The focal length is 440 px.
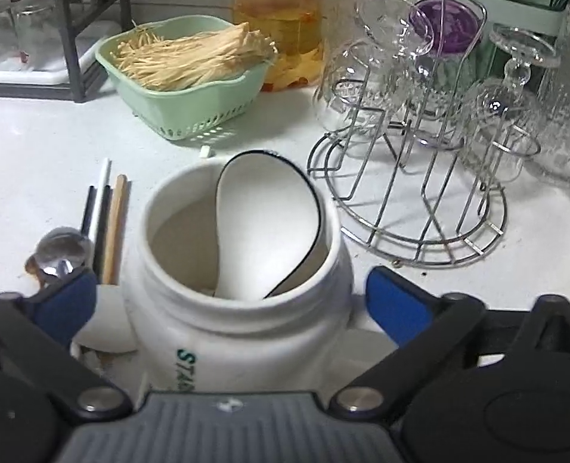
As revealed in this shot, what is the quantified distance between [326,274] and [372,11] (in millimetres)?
294

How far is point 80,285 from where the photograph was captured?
0.366 ft

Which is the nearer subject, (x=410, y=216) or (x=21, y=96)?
(x=410, y=216)

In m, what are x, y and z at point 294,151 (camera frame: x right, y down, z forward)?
(0.008, -0.068, 0.368)

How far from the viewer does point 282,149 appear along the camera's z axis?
0.367m

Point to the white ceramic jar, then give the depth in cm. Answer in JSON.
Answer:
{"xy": [237, 322], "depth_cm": 12.3}

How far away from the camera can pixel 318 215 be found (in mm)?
140

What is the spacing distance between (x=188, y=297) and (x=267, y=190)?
4.8cm

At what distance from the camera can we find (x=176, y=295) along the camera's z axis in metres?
0.121

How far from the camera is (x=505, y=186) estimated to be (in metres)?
0.357

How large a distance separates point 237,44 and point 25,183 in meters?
0.205

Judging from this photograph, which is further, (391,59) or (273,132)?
(273,132)

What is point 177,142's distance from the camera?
14.32 inches

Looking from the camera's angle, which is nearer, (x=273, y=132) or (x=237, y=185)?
(x=237, y=185)

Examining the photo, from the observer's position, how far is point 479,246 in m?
0.310

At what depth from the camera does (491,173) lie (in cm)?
33.5

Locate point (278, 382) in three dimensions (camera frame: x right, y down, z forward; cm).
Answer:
(-0.1, 4.8, 13.4)

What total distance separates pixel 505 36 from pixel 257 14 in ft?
0.755
